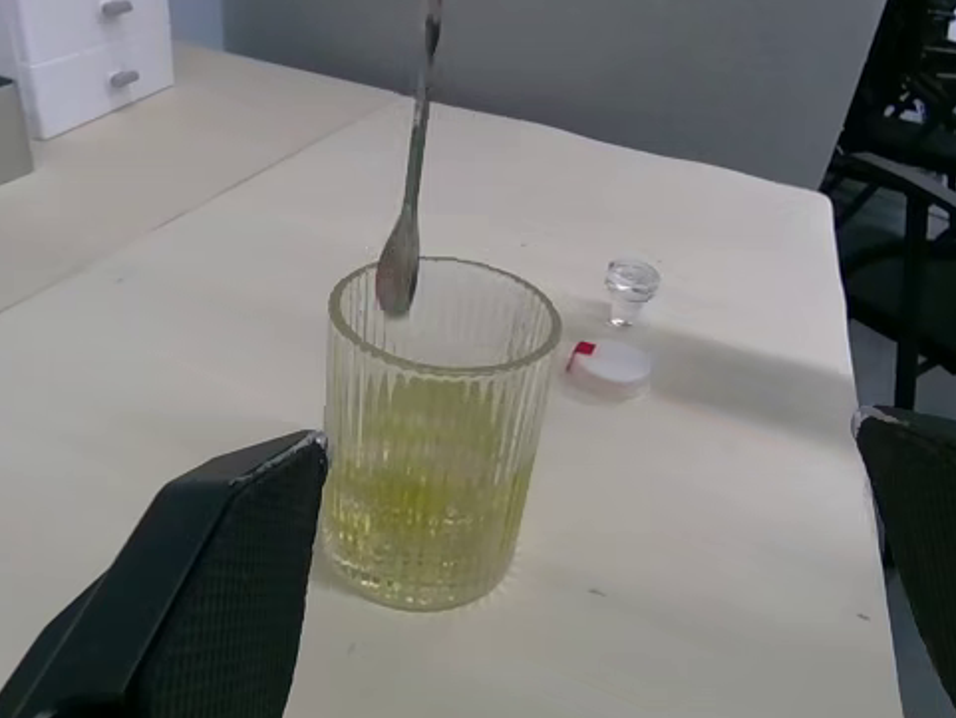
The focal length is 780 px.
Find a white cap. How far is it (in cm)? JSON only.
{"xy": [611, 368], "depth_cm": 38.8}
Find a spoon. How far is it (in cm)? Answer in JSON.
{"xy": [398, 263], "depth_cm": 24.8}
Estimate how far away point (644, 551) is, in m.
0.30
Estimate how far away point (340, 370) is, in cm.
23.4
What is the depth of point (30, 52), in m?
0.48
